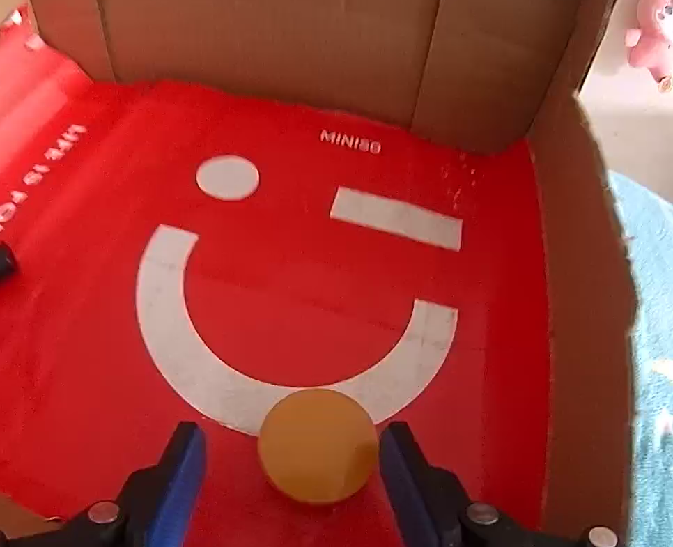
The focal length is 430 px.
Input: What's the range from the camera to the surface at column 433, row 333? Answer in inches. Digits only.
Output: 6.8
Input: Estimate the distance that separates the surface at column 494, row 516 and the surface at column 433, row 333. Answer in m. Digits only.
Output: 0.102
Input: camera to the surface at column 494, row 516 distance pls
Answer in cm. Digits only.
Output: 7.3
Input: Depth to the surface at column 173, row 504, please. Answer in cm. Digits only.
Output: 7.8
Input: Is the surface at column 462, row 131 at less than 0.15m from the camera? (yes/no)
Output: no
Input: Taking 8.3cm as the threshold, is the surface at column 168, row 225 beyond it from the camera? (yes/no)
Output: yes
